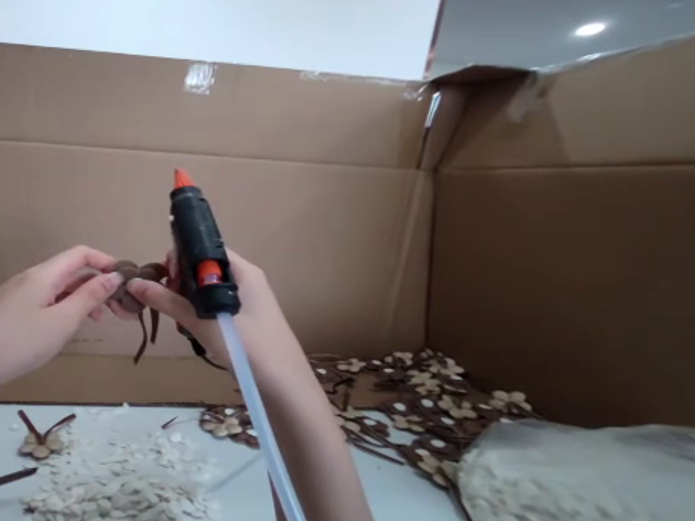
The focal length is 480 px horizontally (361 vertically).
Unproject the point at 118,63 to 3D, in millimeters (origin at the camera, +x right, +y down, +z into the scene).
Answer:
(-291, -371, 596)

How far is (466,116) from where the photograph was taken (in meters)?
0.892

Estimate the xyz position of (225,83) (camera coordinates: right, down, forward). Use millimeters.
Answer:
(-159, -347, 691)

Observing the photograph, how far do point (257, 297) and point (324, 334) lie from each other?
0.658 m

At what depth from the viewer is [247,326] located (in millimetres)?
259

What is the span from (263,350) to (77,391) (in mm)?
433

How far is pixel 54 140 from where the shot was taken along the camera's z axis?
58.4 centimetres

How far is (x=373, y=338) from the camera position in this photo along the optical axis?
0.956 m

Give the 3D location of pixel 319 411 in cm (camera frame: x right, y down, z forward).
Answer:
(-1.4, 10.0, 26.3)

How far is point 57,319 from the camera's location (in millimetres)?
214

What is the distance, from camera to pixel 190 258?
246 millimetres

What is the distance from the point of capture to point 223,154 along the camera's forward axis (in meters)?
0.726

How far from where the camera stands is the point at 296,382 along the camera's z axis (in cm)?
26.2

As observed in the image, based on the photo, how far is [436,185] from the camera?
0.913 m

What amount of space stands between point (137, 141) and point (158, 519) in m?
0.600

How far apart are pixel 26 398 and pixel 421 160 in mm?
760
